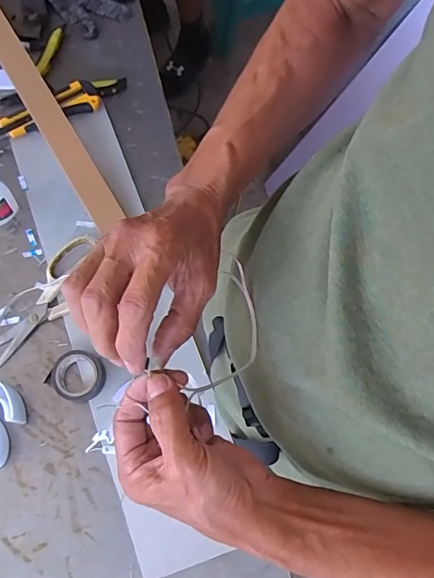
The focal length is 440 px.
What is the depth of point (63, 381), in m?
0.494
